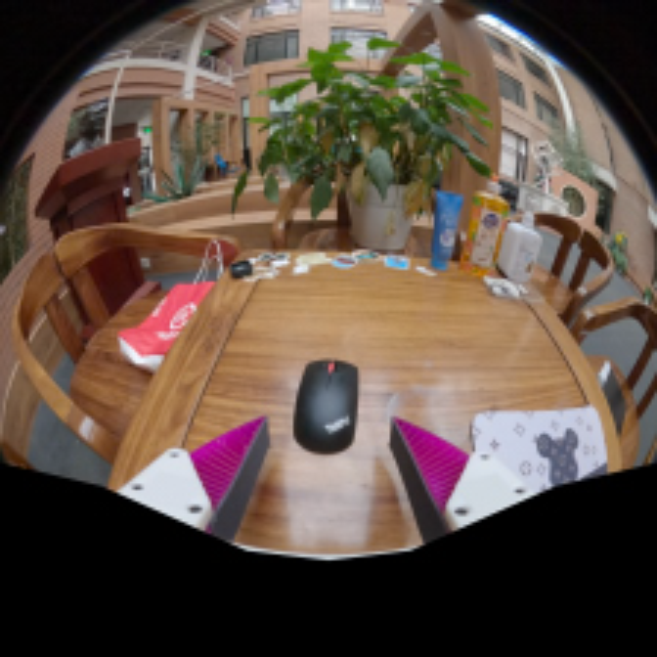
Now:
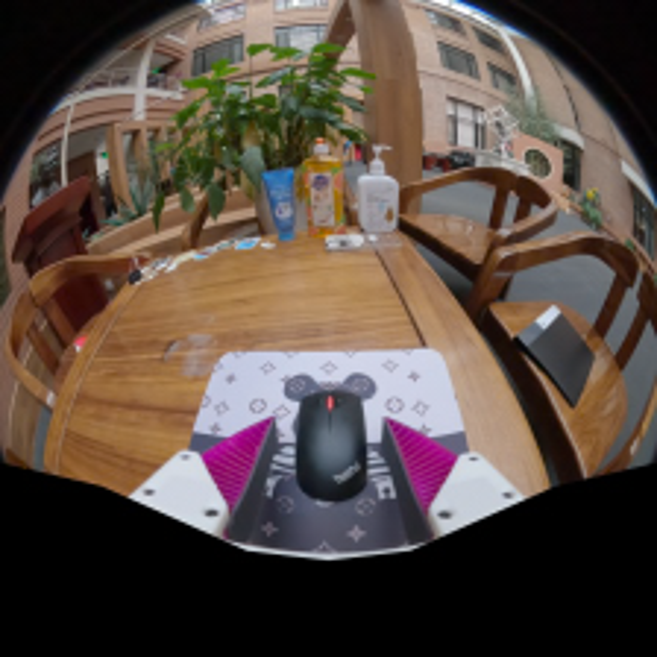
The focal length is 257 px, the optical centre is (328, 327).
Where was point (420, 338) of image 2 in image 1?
[584, 398]
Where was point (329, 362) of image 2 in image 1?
[553, 420]
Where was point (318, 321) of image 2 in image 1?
[530, 378]
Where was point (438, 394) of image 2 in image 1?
[598, 439]
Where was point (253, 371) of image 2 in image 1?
[510, 433]
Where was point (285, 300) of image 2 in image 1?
[494, 351]
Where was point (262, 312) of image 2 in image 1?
[481, 363]
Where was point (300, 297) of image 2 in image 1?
[505, 349]
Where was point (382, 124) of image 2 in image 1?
hidden
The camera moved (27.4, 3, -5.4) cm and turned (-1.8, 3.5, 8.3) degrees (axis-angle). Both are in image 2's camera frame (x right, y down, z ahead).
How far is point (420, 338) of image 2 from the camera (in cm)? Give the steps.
Match in image 1: (584, 398)
Lens distortion: too large to triangulate
Depth by eye ≈ 29.9 cm
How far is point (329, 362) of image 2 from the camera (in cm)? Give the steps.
Match in image 1: (553, 420)
Lens distortion: too large to triangulate
Depth by eye ≈ 27.3 cm
